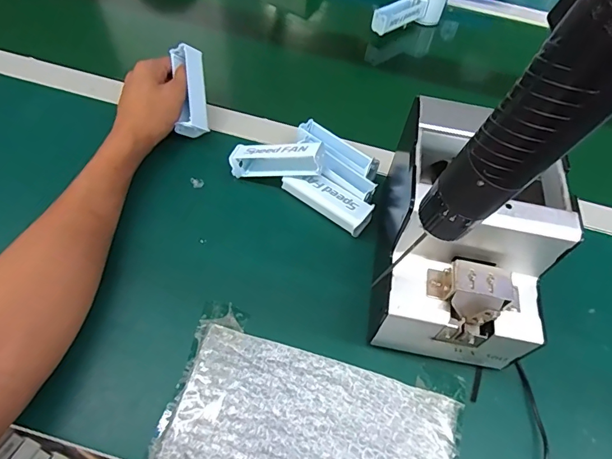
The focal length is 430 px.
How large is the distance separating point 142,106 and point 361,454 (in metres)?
0.401

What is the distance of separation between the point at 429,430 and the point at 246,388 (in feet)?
0.508

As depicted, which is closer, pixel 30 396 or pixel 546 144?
pixel 546 144

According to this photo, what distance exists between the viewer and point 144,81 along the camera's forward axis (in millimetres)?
469

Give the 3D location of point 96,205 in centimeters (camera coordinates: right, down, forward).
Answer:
(-18.9, -2.2, 39.3)

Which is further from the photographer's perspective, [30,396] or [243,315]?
[243,315]

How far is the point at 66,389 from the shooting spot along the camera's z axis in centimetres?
35.2

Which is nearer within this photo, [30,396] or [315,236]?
[30,396]

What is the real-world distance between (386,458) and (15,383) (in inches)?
10.98

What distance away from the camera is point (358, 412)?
0.357 metres

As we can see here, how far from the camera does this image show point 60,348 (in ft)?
1.126

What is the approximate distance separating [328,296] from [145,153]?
0.247m

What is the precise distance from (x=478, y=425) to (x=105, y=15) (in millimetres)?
2026

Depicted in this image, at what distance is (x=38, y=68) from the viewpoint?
58.0 cm

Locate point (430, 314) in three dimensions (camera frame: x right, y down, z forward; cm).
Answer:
(9.6, 6.5, 32.8)

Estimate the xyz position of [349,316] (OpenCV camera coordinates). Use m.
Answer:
(0.042, 0.083, 0.408)

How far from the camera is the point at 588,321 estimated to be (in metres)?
0.420

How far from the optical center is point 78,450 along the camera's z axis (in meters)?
0.838

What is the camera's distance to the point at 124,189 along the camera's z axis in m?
0.435

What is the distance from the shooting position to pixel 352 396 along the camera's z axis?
36.4cm

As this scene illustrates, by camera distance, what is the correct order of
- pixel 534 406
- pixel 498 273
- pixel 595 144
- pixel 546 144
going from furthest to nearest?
pixel 595 144, pixel 534 406, pixel 498 273, pixel 546 144

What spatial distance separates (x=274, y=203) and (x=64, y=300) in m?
0.221

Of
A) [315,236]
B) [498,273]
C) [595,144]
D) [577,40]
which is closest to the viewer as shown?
[577,40]
